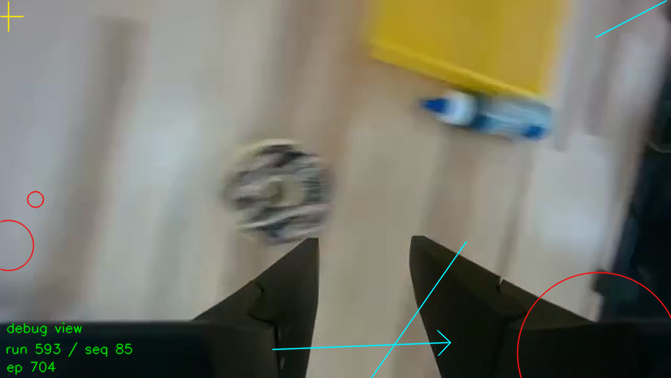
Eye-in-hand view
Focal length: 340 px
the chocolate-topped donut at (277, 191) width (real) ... 89 millimeters
